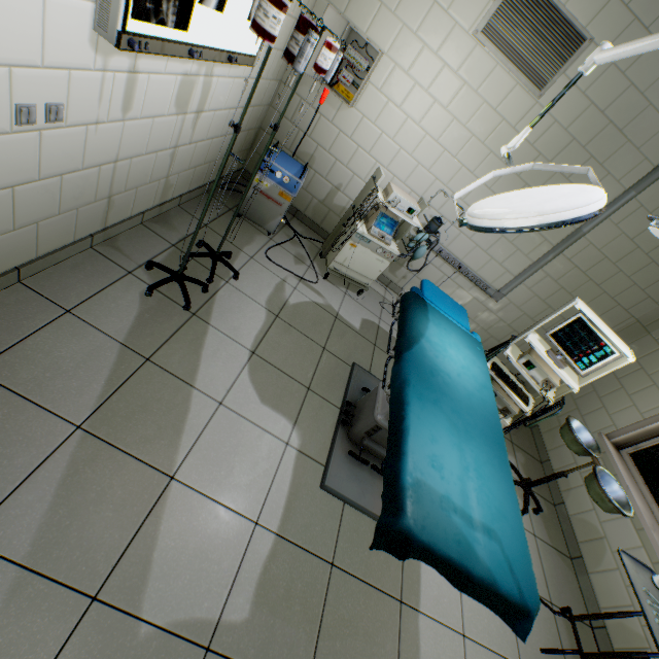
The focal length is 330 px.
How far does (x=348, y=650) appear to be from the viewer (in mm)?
1636

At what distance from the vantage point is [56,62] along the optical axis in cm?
129

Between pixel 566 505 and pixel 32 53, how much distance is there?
5001 mm

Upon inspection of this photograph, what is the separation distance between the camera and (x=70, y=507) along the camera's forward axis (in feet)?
4.56

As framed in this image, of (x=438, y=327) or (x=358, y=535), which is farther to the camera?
(x=438, y=327)

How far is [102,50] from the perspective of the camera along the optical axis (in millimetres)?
1437

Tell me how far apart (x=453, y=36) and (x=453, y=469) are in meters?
3.53

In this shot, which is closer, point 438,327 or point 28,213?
point 28,213

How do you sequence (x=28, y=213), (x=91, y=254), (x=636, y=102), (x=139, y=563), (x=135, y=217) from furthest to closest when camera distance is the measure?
(x=636, y=102)
(x=135, y=217)
(x=91, y=254)
(x=28, y=213)
(x=139, y=563)

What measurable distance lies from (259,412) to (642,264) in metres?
4.30

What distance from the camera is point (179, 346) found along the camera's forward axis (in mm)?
2137

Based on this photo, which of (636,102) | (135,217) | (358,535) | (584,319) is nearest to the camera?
(358,535)

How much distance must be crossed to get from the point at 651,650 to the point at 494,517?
2.33 metres

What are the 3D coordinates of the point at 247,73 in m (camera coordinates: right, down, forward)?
(-0.66, -2.07, 2.67)

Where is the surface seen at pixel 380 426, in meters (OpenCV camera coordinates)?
(0.35, 0.66, 2.23)

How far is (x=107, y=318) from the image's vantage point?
1979 mm

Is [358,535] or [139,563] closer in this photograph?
[139,563]

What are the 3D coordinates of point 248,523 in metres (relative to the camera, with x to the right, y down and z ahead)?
(-0.42, 1.02, 1.73)

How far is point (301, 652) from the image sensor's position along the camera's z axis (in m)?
1.53

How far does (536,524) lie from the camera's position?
10.2 ft

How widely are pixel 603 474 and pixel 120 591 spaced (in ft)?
11.2

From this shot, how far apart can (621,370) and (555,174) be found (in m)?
2.30

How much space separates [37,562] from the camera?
125 cm
